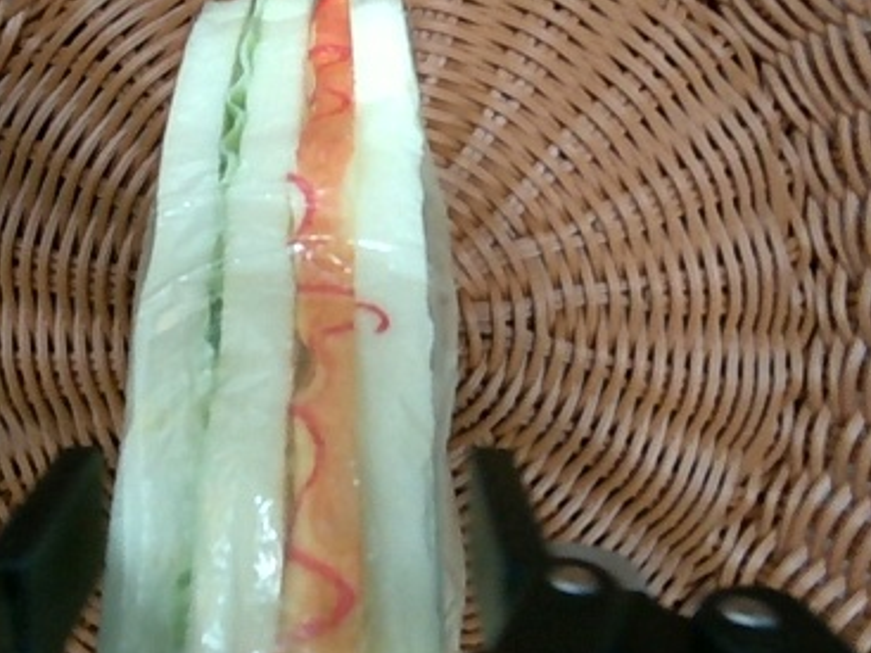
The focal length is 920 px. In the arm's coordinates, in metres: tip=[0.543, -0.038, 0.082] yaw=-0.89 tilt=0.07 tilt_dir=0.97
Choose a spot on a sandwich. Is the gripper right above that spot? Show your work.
Sandwich: at (295, 366)
Where the gripper would land: (291, 485)
Offset right in the image: about 0.002 m
Offset up in the image: about 0.027 m
Image right, in the arm's axes = (cos(yaw), sin(yaw)) = (cos(-0.89), sin(-0.89)) = (0.629, -0.777)
Image up, in the arm's axes = (-sin(yaw), cos(yaw)) = (0.777, 0.629)
Move = offset right * image right + offset up * image up = 0.002 * (0.629, -0.777) + 0.027 * (0.777, 0.629) = (0.022, 0.015) m
Target = tip + move = (0.543, -0.038) + (0.022, 0.015) = (0.565, -0.023) m
Distance to move = sqrt(0.022^2 + 0.015^2) = 0.027 m
Lined up (within 0.02 m)? 0.027 >= 0.02, so no
